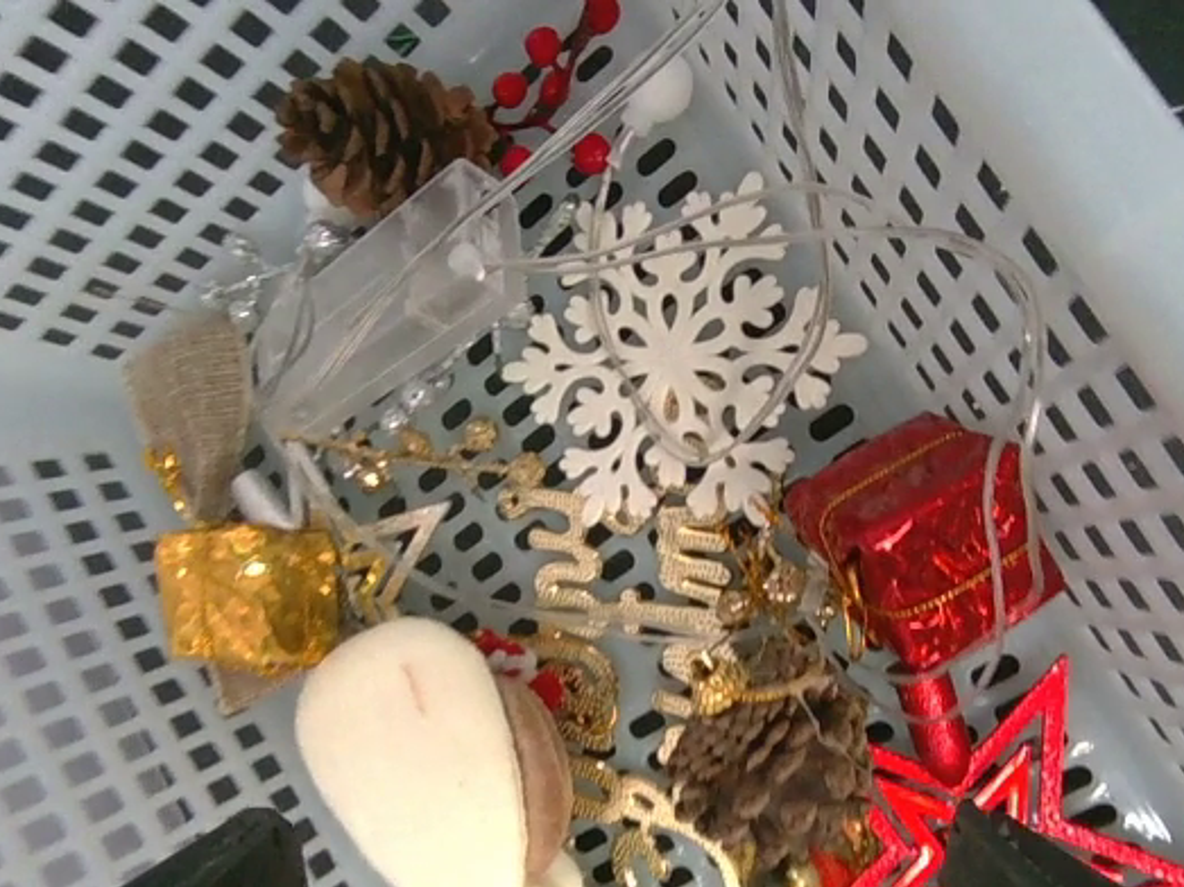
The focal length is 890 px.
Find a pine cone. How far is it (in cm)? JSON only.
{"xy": [376, 125], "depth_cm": 19.4}
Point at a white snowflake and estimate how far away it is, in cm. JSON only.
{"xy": [698, 333], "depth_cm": 20.8}
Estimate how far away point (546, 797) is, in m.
0.206
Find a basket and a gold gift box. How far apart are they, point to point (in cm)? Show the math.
Basket: pixel (84, 157), depth: about 20.4 cm
Gold gift box: pixel (250, 593), depth: about 21.0 cm
Difference across the image: about 10.8 cm
Depth difference = 21.0 - 20.4 = 0.6 cm
Distance = sqrt(difference across the image^2 + depth difference^2) = sqrt(10.8^2 + 0.6^2) = 10.8 cm
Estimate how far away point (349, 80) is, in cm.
19.5
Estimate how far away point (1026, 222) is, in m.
0.108
